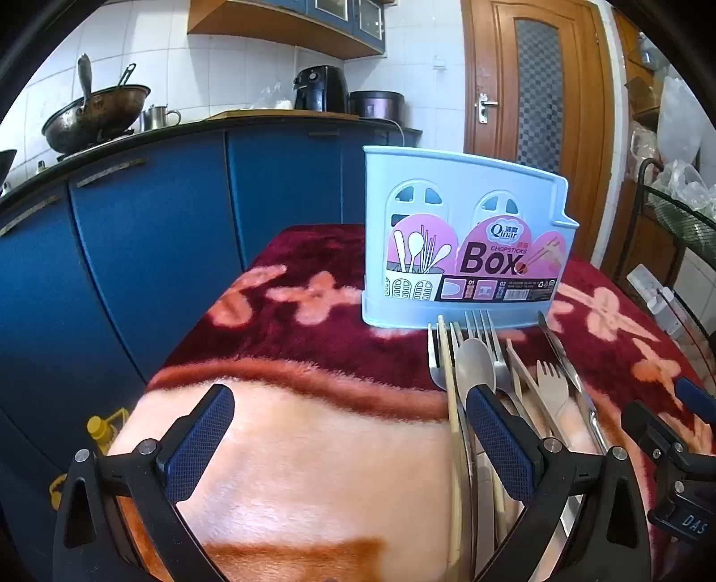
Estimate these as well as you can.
Question: Is the point at x=434, y=262 farther from the camera than the spoon at x=476, y=362? Write 1 for yes and 0 for no.
Answer: 1

Question: How big is the depth gap between the point at x=422, y=345 and the point at x=488, y=410?
Answer: 11.8 cm

Question: Find out if the point at x=359, y=528 is farther than 20 cm from the camera
Write 1 for yes and 0 for no.
Answer: 0

